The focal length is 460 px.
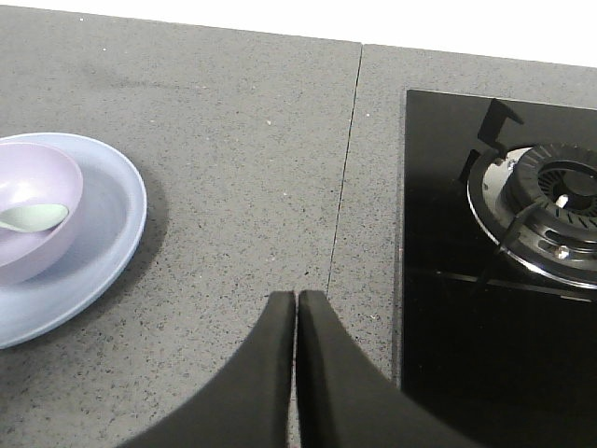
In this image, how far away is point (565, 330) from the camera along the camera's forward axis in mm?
349

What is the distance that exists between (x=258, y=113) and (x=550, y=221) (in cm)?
30.8

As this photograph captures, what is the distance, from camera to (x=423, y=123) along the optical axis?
0.504m

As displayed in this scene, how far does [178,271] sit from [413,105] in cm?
32.1

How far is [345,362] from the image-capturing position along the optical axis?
0.272ft

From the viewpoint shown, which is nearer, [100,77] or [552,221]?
[552,221]

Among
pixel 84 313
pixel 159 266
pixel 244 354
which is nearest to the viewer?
pixel 244 354

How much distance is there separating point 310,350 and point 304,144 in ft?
1.316

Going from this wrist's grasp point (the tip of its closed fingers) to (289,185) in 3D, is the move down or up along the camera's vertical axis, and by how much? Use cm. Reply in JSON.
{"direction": "up", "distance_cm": 5.3}

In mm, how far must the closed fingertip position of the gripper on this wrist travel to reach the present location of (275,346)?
33

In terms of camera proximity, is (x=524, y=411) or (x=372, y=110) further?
(x=372, y=110)

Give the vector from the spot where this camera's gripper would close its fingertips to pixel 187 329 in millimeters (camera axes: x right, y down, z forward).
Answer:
(-81, 58, 219)

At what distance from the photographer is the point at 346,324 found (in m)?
0.341

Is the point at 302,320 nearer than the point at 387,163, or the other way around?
the point at 302,320

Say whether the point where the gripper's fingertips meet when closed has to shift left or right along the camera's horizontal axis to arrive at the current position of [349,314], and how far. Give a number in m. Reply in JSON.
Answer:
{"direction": "right", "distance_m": 0.038}

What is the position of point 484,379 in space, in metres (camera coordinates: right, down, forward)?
(0.128, 0.117, 0.323)

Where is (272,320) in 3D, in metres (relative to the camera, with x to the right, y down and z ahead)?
(-0.006, 0.024, 0.099)

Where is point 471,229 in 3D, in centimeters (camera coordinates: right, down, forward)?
(15.2, 1.7, 41.0)

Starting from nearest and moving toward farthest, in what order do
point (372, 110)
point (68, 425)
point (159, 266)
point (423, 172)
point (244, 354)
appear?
point (244, 354)
point (68, 425)
point (159, 266)
point (423, 172)
point (372, 110)

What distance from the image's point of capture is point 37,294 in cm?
35.6

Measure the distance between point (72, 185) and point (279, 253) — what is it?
184 millimetres

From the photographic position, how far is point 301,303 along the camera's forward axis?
10.8 centimetres

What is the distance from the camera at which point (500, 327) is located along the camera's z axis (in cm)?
34.9

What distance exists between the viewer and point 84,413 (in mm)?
301

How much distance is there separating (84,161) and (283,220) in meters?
0.199

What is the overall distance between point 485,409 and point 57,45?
650mm

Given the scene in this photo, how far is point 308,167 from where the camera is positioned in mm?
455
